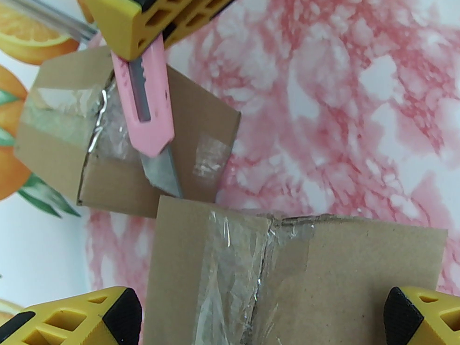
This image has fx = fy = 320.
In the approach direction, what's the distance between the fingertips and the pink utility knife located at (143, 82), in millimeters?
Estimated 69 mm.
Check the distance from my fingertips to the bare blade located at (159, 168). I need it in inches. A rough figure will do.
About 3 in straight-line.
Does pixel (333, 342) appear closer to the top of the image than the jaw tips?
No.
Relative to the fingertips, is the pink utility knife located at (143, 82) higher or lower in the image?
The pink utility knife located at (143, 82) is higher in the image.
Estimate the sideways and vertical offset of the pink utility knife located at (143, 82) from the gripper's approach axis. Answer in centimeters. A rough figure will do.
It's 4 cm to the left and 5 cm up in the gripper's frame.
